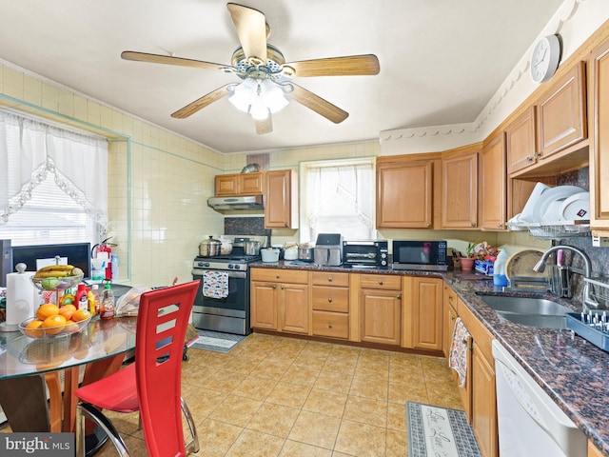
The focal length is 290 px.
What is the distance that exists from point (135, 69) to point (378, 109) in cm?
200

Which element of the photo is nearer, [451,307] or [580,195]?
[580,195]

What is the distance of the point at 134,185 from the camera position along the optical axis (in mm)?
2850

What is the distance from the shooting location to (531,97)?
1659 mm

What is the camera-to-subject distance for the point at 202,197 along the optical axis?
3857mm

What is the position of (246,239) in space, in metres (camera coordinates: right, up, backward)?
(-0.83, -0.16, -4.11)

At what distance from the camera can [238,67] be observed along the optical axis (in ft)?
5.22

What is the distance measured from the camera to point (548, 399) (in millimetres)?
845

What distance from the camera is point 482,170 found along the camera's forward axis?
259cm

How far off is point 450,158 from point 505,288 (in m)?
1.43

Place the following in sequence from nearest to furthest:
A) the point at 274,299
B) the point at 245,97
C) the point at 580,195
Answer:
the point at 580,195 < the point at 245,97 < the point at 274,299

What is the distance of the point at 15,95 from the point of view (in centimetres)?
198

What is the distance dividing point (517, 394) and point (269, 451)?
1.36 metres

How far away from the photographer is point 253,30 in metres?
1.26

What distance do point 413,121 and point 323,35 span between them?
1.68 metres

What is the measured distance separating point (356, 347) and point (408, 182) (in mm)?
1896

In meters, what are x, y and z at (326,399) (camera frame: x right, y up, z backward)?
(0.17, -1.31, -2.18)

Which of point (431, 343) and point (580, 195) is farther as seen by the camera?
point (431, 343)

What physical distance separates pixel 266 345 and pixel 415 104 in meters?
2.87

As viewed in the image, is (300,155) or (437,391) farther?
(300,155)

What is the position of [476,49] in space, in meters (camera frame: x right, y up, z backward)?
(1.06, 1.10, -1.75)

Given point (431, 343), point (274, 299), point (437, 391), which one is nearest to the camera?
point (437, 391)

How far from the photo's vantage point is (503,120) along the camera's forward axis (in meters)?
2.13
